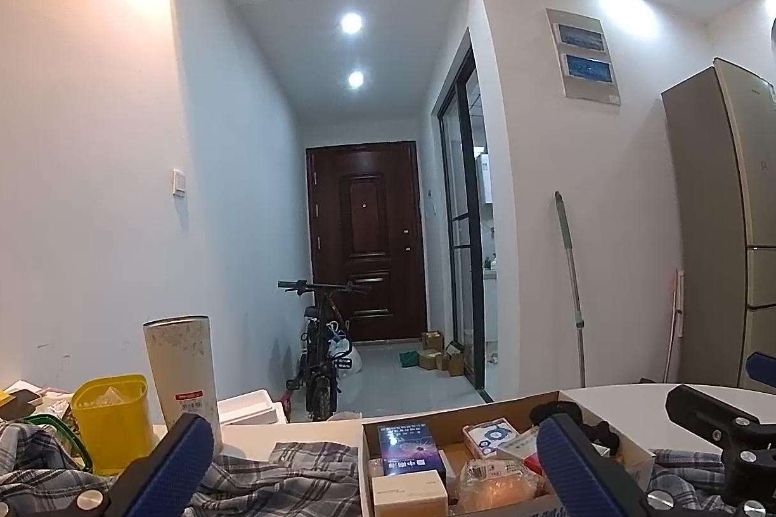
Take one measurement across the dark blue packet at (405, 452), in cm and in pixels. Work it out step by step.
Real size ≈ 5.3 cm
Endpoints: (380, 456), (439, 449)
Size in the image = sqrt((439 - 380)^2 + (456 - 449)^2) = 59 px
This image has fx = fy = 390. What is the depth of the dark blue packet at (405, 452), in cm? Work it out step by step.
Distance from the camera = focal length * real size / size in the image = 390 * 5.3 / 59 = 35.0 cm
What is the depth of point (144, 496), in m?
0.070
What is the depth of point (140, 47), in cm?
84.2
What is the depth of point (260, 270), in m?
2.319
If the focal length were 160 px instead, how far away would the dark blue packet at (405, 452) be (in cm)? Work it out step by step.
Distance from the camera = focal length * real size / size in the image = 160 * 5.3 / 59 = 14.4 cm
